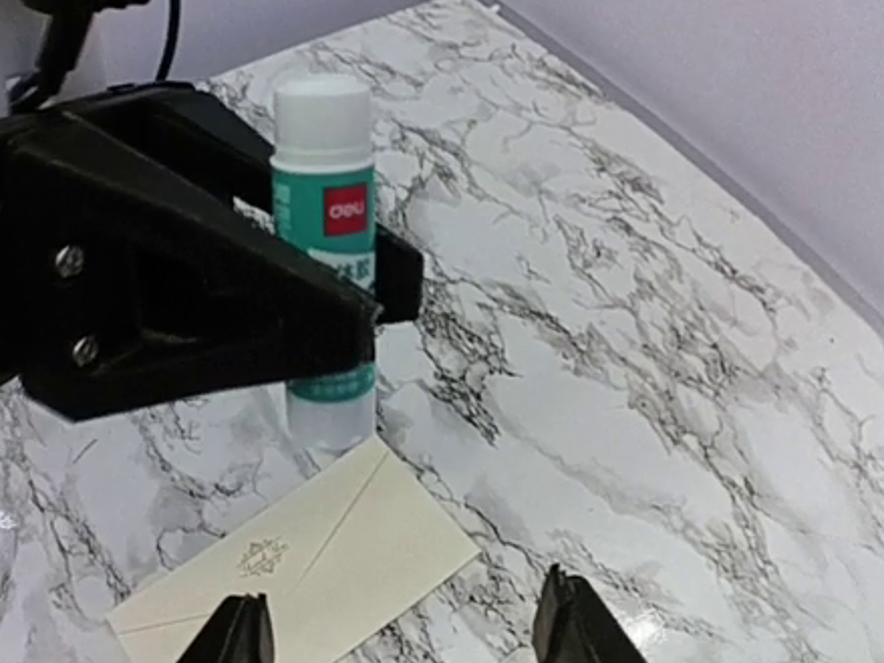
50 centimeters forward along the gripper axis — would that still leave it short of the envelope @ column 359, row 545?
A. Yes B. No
B. No

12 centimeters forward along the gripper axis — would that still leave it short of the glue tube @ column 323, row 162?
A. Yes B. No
B. No

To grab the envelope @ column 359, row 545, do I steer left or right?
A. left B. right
A. left

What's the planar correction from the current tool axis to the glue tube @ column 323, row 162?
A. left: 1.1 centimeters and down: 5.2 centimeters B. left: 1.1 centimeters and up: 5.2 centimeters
B. left: 1.1 centimeters and up: 5.2 centimeters

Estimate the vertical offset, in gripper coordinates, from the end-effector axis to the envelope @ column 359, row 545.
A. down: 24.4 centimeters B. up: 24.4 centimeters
A. down: 24.4 centimeters

